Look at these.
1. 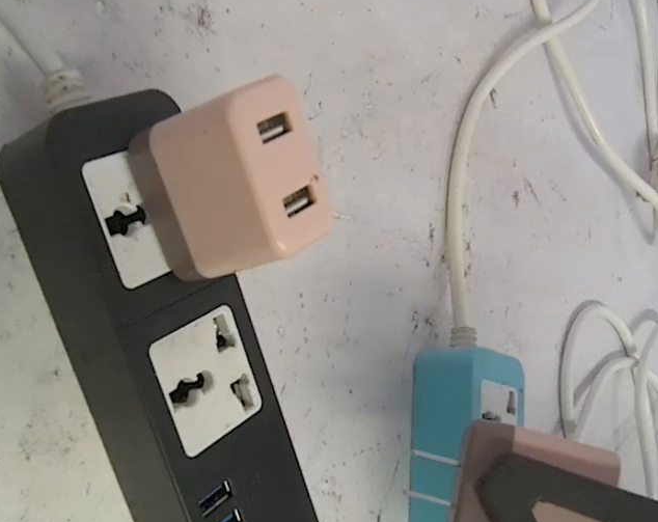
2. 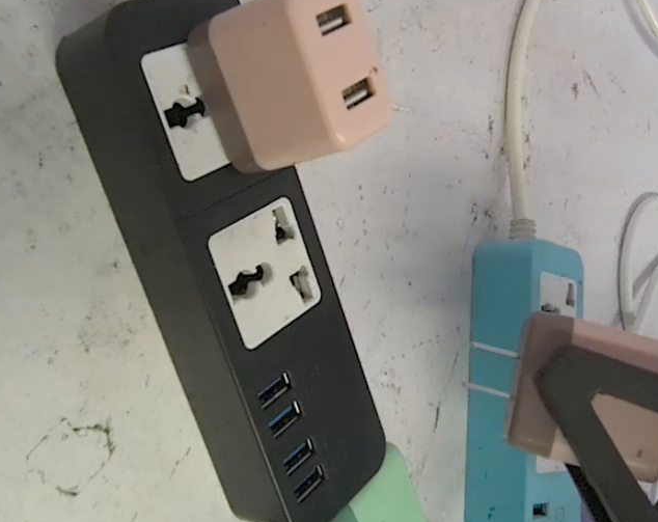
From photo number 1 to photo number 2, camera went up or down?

Down

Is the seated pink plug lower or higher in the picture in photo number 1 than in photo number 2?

Lower

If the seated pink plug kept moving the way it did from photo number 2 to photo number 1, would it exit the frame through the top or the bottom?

The bottom

